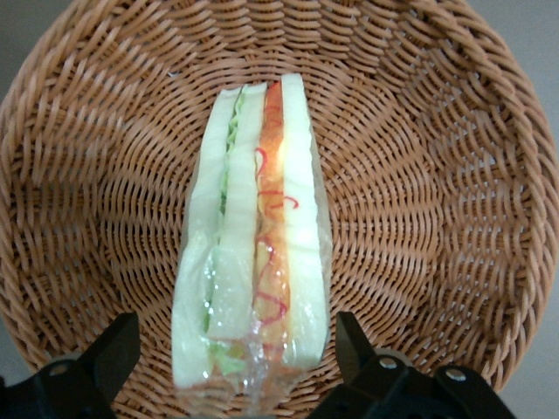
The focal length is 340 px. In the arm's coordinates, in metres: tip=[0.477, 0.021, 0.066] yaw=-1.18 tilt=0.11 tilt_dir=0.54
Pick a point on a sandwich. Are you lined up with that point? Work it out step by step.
Sandwich: at (254, 253)
Going straight down, the gripper lands at: (256, 322)
Gap right in the image ≈ 0.003 m
Gap up in the image ≈ 0.042 m
Image right, in the arm's axes = (cos(yaw), sin(yaw)) = (cos(-1.18), sin(-1.18)) = (0.381, -0.925)
Image up, in the arm's axes = (-sin(yaw), cos(yaw)) = (0.925, 0.381)
Move = gap right · image right + gap up · image up = 0.003 · (0.381, -0.925) + 0.042 · (0.925, 0.381) = (0.040, 0.013) m
Target = tip + move = (0.477, 0.021) + (0.040, 0.013) = (0.517, 0.034) m
Distance to move = √(0.040² + 0.013²) = 0.042 m
Lined up (within 0.02 m)? 0.042 ≥ 0.02, so no
